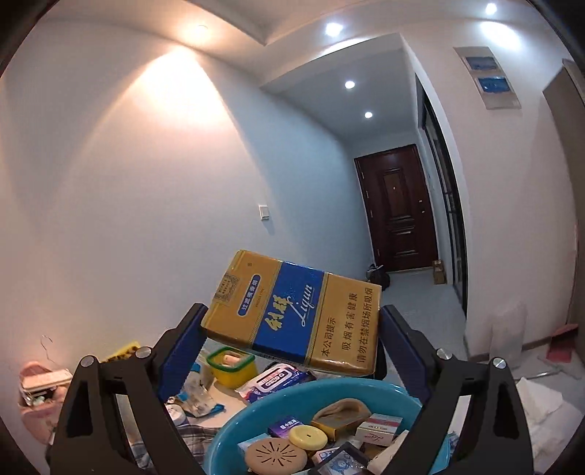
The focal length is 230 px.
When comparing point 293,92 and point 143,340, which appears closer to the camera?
point 143,340

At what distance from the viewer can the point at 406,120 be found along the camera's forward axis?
273.9 cm

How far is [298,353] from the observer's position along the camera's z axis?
0.295ft

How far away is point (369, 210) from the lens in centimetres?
384.2

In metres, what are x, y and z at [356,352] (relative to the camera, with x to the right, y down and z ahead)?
(0.030, 0.050, 0.092)

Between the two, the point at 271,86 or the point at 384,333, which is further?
the point at 271,86

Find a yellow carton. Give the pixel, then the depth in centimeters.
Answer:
(293, 314), 10.3 centimeters

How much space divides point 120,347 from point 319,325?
85.9cm

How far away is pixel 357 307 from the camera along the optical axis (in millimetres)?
107

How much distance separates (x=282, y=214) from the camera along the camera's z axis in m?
1.603

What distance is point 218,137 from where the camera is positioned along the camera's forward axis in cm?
114.7

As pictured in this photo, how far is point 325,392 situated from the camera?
355 millimetres

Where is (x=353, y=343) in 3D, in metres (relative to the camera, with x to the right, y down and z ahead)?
(0.029, 0.046, 0.095)

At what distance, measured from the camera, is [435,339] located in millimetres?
1517

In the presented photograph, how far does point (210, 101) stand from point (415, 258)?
3763mm

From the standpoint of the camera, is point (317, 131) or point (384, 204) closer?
point (317, 131)

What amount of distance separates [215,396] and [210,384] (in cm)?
6.4

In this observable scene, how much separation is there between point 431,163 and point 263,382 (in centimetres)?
306.4
